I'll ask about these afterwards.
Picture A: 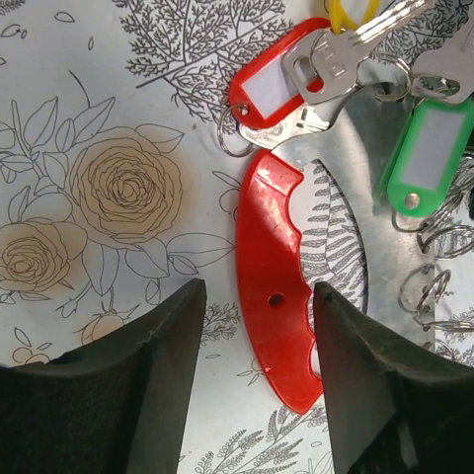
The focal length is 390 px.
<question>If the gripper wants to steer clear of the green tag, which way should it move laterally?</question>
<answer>left</answer>
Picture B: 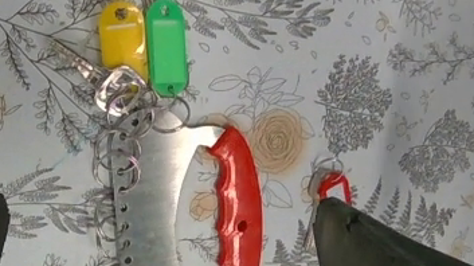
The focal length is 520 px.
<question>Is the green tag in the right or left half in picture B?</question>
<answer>left</answer>
